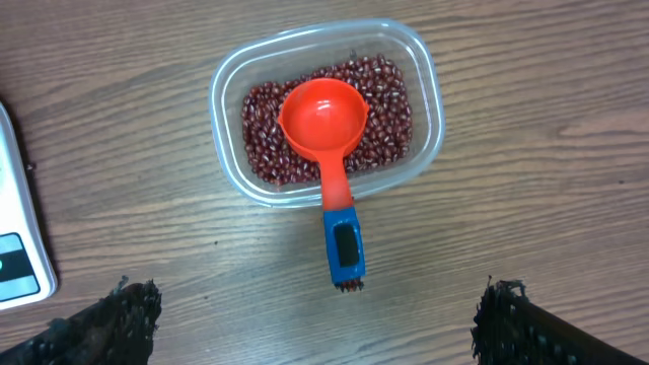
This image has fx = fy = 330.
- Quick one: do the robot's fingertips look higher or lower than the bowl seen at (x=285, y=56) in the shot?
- Lower
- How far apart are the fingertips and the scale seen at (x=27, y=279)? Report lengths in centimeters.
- About 31.0 cm
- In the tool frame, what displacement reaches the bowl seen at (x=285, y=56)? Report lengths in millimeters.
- Left: 28 mm, then up: 54 mm, then forward: 182 mm
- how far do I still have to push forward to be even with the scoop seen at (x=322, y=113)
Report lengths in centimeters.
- About 19.4 cm
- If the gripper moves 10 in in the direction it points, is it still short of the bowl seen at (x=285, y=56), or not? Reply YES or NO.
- NO
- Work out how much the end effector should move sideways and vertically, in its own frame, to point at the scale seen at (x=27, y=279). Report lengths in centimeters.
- Left: 24.9 cm, then down: 11.9 cm
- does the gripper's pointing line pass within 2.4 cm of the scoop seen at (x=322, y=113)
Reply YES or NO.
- YES
